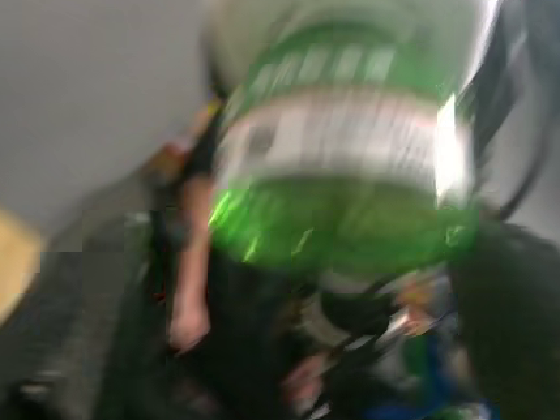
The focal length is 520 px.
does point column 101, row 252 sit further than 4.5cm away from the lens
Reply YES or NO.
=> YES
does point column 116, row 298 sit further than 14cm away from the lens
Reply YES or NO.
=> NO
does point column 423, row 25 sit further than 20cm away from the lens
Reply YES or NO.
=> NO
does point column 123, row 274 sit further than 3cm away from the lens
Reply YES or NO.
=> YES
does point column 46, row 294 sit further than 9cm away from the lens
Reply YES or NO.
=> NO
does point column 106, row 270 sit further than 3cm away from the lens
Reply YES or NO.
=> YES
